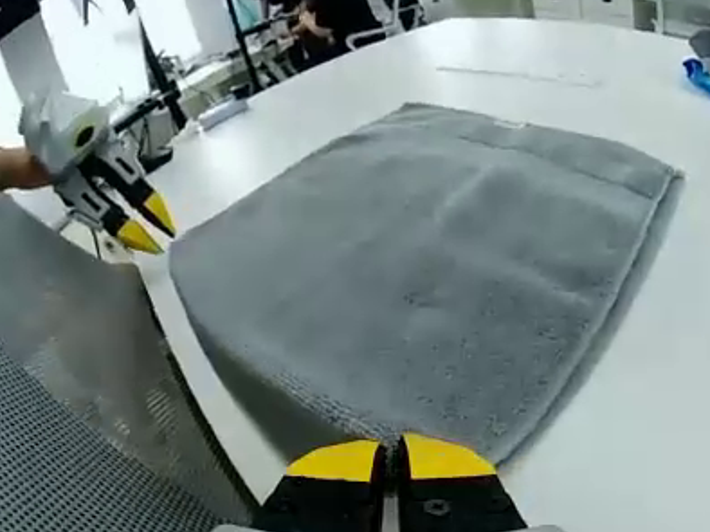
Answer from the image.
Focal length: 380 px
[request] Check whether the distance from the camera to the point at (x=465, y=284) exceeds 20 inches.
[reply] No.
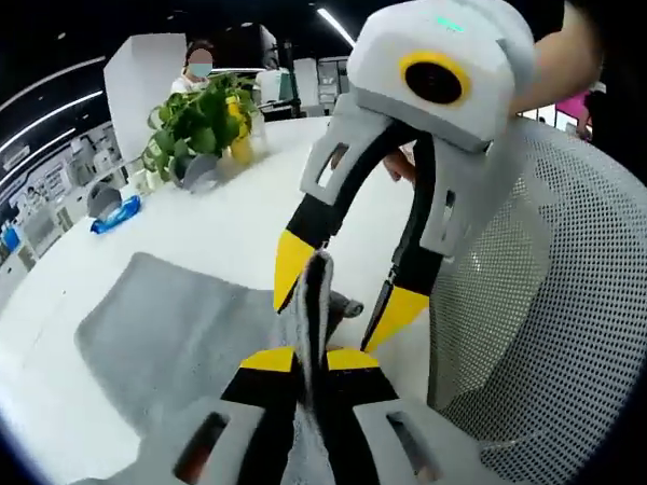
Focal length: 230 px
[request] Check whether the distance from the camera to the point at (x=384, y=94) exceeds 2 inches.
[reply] Yes.
